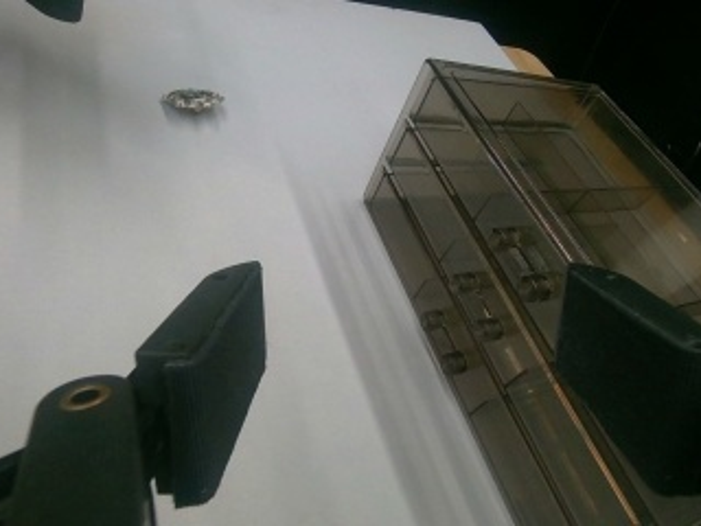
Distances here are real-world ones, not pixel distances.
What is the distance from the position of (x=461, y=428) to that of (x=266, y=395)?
0.099m

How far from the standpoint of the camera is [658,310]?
7.7 centimetres

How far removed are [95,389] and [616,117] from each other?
1.025ft

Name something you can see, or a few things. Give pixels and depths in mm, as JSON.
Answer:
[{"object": "brooch", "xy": [191, 99], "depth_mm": 313}, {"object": "small handles", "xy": [476, 294], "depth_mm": 226}, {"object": "drawer box", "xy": [596, 198], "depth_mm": 255}]

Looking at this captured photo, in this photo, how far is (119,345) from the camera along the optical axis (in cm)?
21.0

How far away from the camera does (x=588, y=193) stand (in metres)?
0.247

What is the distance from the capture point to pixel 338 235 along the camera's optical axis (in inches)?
11.53

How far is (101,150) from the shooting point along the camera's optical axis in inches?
10.80

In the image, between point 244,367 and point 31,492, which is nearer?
point 31,492

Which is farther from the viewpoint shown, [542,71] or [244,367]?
[542,71]

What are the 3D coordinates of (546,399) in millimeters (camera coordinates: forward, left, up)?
(194, -81, -56)

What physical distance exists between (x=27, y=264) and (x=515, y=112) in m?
0.271

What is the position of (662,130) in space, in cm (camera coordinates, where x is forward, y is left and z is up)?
(152.3, -101.8, 43.2)

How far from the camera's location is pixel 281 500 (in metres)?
0.193

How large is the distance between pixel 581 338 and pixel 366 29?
46.3 centimetres

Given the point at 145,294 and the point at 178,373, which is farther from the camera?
the point at 145,294

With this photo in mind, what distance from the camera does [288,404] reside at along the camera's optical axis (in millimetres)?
218

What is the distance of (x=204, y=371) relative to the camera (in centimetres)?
6.6
